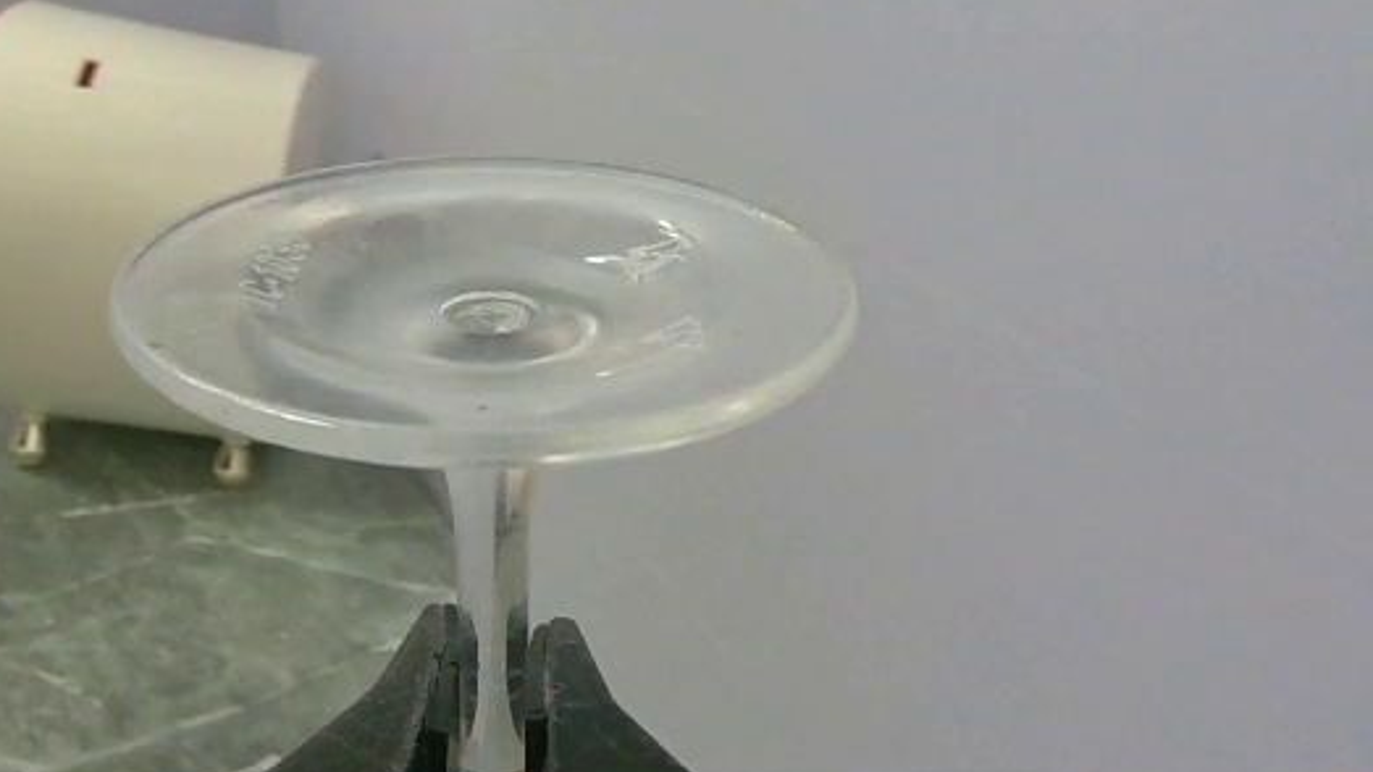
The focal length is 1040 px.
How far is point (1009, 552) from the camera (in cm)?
31.1
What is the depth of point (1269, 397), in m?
0.240
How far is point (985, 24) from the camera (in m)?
0.289
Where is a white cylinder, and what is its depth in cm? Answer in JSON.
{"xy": [93, 127], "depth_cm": 52.6}
